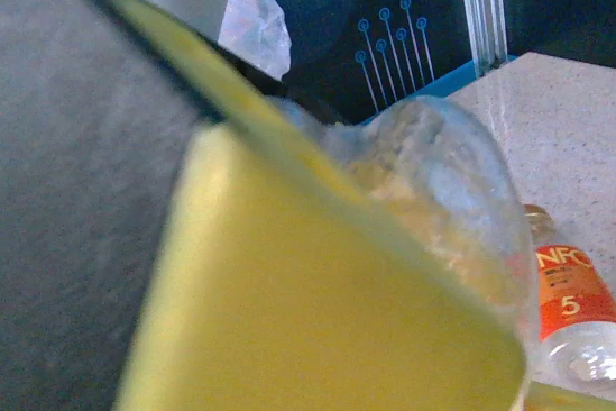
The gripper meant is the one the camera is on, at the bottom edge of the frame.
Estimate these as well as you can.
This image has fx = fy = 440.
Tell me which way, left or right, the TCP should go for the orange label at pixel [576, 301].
right
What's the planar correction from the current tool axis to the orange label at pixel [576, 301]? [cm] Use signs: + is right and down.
[17.4, 8.5]
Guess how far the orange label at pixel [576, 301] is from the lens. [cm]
27.5
